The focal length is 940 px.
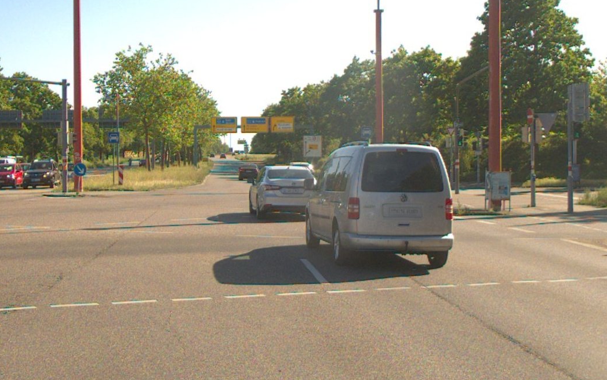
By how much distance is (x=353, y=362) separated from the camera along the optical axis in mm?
7643

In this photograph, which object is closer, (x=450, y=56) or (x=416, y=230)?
(x=416, y=230)

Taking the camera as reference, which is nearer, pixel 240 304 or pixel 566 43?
pixel 240 304

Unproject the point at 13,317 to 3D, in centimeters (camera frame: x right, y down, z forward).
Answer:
(-298, 125, 944)

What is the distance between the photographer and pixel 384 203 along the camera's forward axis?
546 inches

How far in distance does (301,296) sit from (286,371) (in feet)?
13.5

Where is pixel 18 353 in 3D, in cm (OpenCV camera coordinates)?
(-237, 130, 768)

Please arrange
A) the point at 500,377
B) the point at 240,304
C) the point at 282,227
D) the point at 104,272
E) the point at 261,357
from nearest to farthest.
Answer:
the point at 500,377, the point at 261,357, the point at 240,304, the point at 104,272, the point at 282,227

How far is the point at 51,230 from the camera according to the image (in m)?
20.8

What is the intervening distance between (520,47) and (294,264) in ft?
187

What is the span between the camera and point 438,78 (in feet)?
240

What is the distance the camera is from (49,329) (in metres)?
8.73

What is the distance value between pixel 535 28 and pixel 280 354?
61.8 m

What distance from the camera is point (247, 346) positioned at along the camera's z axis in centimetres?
812

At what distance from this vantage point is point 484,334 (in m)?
9.06

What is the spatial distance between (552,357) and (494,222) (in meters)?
17.6

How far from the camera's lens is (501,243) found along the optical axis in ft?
62.0

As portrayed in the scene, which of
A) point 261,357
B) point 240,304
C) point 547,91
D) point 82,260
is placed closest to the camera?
point 261,357

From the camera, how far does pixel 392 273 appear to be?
13.7 meters

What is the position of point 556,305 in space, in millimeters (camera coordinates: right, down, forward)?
(2855, 1242, 10954)

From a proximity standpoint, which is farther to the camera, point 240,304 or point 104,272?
point 104,272

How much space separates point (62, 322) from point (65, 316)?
1.02ft

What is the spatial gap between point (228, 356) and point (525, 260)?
8.98 metres
